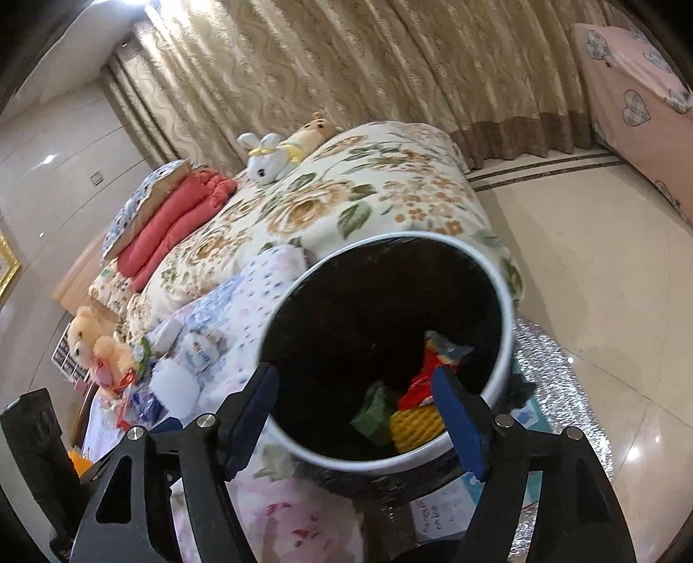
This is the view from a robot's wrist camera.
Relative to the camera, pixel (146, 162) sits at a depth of 54.4 in.
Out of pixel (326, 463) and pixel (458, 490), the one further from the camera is pixel (458, 490).
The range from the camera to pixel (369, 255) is 10.1 in.
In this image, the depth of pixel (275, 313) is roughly 9.6 in.
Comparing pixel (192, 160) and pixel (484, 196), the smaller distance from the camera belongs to pixel (484, 196).
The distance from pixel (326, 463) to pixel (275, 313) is 5.9 in.
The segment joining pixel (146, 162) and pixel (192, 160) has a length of 20.0 in.
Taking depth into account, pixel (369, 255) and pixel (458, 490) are 12.3 in apart.
